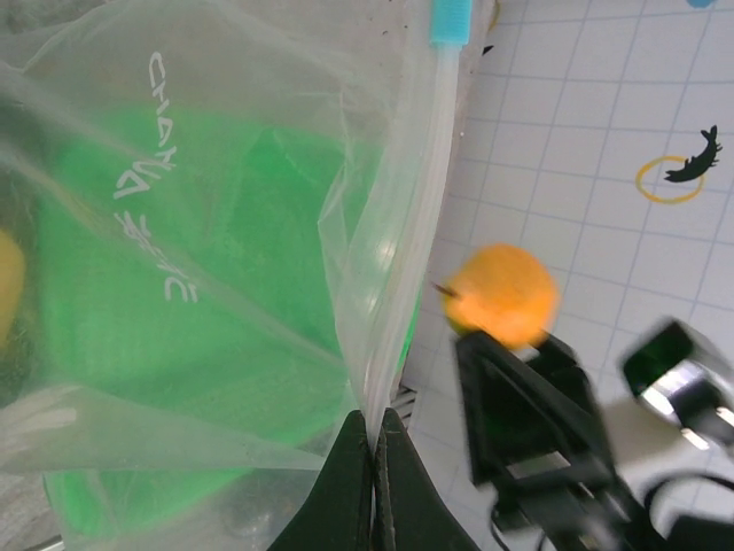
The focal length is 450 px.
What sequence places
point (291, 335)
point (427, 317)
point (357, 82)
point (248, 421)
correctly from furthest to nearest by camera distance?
point (427, 317), point (357, 82), point (291, 335), point (248, 421)

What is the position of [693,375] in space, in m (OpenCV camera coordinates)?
(0.157, 0.047, 0.213)

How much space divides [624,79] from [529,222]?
0.245 metres

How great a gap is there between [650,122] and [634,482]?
23.40 inches

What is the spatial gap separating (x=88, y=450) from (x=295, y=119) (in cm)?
30.3

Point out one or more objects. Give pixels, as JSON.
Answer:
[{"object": "zipper", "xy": [415, 229]}]

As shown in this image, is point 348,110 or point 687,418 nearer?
point 687,418

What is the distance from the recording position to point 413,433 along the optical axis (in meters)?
0.847

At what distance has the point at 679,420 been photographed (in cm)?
21.9

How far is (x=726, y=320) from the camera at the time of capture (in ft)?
1.941

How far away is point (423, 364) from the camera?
83.2cm

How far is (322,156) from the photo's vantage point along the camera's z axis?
1.345 feet

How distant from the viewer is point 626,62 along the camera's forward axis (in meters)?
0.658

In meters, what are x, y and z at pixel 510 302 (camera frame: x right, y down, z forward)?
(0.071, 0.012, 0.220)

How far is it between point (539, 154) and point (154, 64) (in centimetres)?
59.8

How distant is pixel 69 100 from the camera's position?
0.275m

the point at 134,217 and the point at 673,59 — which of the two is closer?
the point at 134,217

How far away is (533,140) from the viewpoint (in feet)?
2.389
